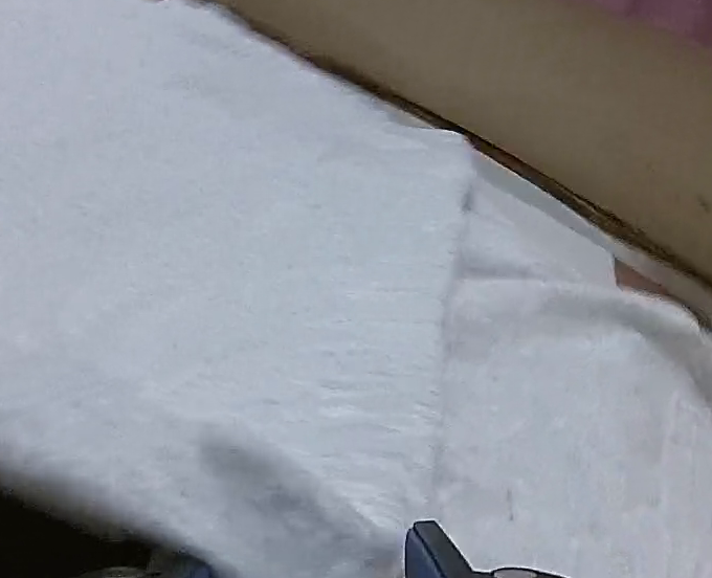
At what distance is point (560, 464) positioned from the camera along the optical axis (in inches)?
10.10

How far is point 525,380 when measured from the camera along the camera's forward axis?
0.28 metres

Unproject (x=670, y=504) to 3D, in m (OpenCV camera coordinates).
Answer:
(0.120, 0.079, 0.270)

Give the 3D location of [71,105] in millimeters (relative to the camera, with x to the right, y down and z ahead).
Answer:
(-109, -73, 284)

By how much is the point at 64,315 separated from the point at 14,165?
0.247 ft

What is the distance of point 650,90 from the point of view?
39.9cm

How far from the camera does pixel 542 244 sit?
379mm

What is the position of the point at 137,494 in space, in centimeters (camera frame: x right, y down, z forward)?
(-3.7, 3.5, 12.5)

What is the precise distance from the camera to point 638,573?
0.23m

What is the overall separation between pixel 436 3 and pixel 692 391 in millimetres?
241

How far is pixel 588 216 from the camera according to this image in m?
0.44

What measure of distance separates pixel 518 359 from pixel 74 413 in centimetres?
19.0

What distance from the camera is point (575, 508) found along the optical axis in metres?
0.24

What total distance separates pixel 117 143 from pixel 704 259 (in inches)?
13.73

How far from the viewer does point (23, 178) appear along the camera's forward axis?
239 mm

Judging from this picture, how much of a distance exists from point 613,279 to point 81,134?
0.27 metres

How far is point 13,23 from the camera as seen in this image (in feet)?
1.04

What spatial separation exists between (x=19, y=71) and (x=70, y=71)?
2.3 centimetres
